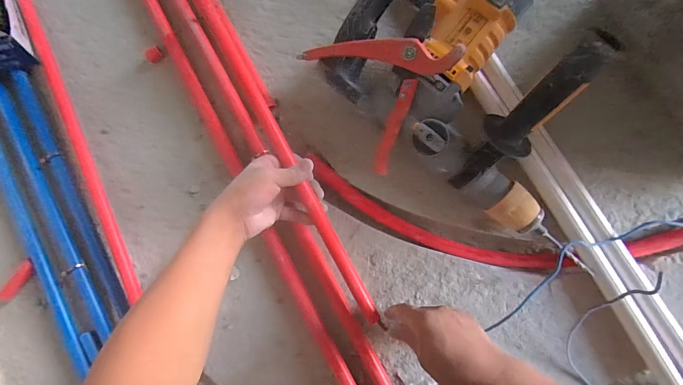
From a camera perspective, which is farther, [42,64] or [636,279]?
[42,64]

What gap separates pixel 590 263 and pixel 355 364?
13.57 inches

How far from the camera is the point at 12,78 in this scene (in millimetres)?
574

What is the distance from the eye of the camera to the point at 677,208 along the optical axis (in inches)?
17.89

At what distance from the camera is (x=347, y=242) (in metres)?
0.50

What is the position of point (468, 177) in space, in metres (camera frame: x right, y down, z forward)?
(0.162, -0.019, 0.431)

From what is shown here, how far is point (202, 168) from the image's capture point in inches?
21.07

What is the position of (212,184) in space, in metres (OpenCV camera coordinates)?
(-0.204, -0.013, 0.534)

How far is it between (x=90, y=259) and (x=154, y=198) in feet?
0.44

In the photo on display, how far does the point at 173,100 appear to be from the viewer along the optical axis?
1.809 ft

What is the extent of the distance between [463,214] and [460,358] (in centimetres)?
19.8

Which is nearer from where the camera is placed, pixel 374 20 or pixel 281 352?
pixel 374 20

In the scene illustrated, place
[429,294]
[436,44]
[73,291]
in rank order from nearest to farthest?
[436,44], [429,294], [73,291]

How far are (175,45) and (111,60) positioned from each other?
0.436 ft

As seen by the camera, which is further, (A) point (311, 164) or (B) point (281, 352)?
(B) point (281, 352)

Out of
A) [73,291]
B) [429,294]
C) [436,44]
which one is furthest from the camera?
[73,291]

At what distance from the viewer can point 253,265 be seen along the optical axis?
1.706ft

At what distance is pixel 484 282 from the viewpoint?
0.47m

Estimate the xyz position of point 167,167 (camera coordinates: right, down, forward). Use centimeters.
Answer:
(-28.3, -4.1, 55.0)

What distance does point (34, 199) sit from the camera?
562mm

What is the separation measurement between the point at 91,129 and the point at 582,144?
0.76 meters

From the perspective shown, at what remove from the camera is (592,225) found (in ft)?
1.43

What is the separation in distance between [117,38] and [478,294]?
707 mm
